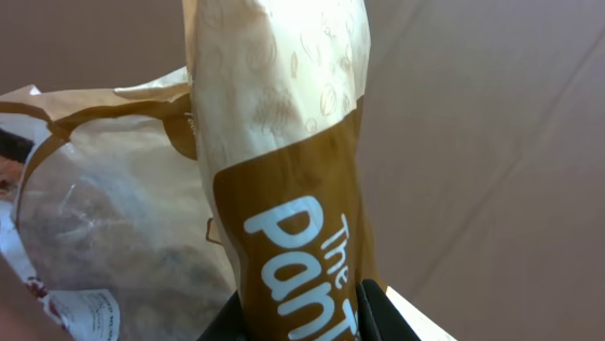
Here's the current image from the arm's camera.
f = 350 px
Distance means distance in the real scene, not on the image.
(1) Between point 300,18 and point 545,161, how far is it?
Solution: 10.3 inches.
(2) depth of point 477,9
Solution: 10.3 inches.
(3) How far is point 1,166 from me, looking through this camera?
Solution: 5.6 inches.
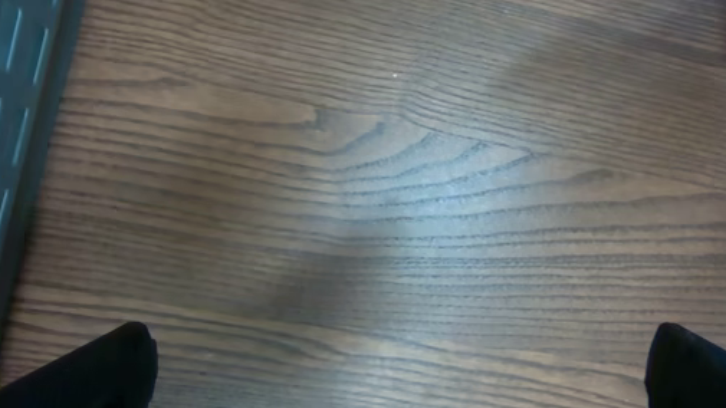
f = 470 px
(4) Between point 664,368 and point 55,220, how far is it?
Solution: 11.0 inches.
(5) depth of point 107,369
Solution: 3.3 inches.
(6) How far is point 722,56 from me, looking through this camera?
Solution: 11.3 inches.
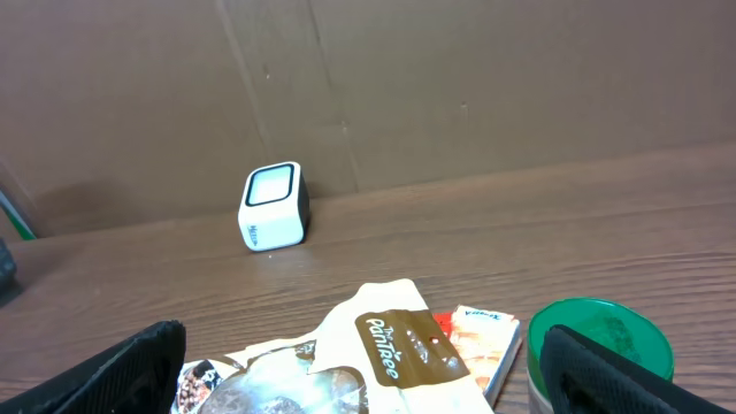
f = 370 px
(7) Between point 267,284 and point 91,138, how far is it?
Solution: 20.9 inches.
(8) depth of point 225,297
Solution: 17.8 inches.
(9) How far is point 18,152 from me, looking through this camera?
Solution: 30.1 inches.
